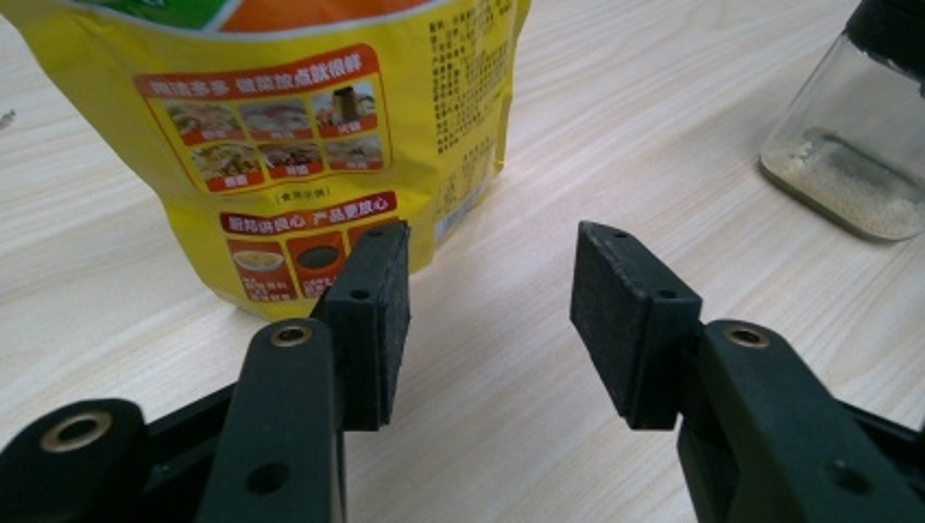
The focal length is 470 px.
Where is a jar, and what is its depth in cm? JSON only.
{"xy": [843, 149], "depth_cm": 19.8}
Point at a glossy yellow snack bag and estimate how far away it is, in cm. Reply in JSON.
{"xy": [304, 116], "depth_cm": 11.2}
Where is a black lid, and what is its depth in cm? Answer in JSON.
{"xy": [884, 29], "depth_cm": 16.8}
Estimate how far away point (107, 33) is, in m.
0.089
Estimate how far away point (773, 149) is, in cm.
22.2
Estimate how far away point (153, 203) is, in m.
0.200
